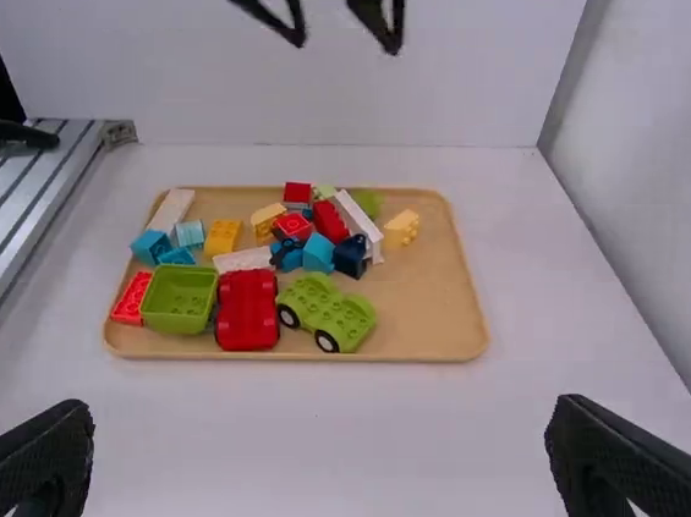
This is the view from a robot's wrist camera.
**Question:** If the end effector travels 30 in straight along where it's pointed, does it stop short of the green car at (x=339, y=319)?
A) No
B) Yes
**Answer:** A

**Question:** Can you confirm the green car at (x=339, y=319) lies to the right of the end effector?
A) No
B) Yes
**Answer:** B

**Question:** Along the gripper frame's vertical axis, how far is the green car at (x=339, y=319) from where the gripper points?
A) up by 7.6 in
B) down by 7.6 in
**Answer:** B

